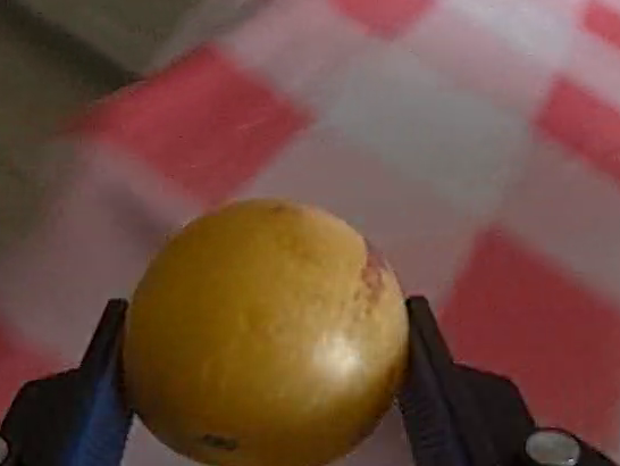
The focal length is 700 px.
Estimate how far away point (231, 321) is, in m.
0.094
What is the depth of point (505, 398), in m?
0.086
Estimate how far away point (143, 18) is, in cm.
103.8
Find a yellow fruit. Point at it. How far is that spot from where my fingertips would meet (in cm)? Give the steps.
Where the fingertips would meet: pixel (269, 327), depth ≈ 13.1 cm
Yellow fruit: pixel (264, 339), depth ≈ 9.4 cm
Ahead = object depth - fingertip depth = 9.4 - 13.1 = -3.7 cm
Right of the fingertips ≈ -0.1 cm
Down from the fingertips ≈ -0.8 cm
Total distance = √(ahead² + right² + down²) = √((-3.7)² + (-0.1)² + (-0.8)²) = 3.8 cm
